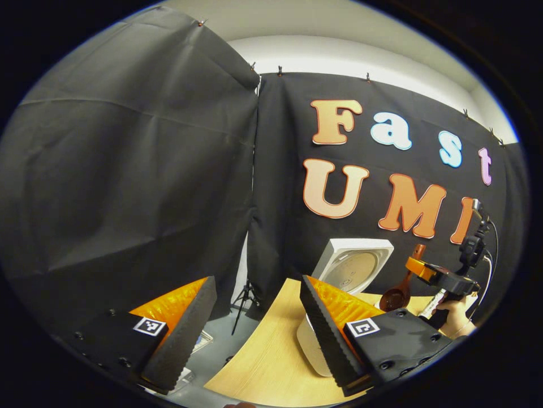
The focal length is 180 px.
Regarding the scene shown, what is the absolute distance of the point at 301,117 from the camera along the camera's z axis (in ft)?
3.335

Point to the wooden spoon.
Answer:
(398, 294)

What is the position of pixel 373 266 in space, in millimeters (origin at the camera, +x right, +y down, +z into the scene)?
(334, 225, 487)

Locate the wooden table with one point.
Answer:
(269, 357)

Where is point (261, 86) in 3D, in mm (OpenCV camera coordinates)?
(-55, -1007, 1098)

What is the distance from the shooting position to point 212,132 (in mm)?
698

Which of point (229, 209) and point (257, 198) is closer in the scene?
point (229, 209)

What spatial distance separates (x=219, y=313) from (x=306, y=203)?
1.207 meters

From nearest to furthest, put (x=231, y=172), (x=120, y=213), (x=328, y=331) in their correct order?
(x=328, y=331) → (x=120, y=213) → (x=231, y=172)

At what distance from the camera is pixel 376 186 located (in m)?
0.859

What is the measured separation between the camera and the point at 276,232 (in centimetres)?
119.1

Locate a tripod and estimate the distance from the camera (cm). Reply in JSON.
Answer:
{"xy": [244, 297], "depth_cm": 132.2}

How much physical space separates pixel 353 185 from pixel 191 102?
892mm

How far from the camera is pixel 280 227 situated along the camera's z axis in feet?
3.893

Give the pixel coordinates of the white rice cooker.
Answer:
(311,348)

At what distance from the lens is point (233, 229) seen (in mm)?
999

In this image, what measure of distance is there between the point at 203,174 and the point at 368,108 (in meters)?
1.026

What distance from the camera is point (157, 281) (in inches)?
18.70

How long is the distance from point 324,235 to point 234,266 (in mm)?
639

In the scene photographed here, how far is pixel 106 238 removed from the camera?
296mm

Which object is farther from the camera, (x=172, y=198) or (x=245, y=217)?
(x=245, y=217)
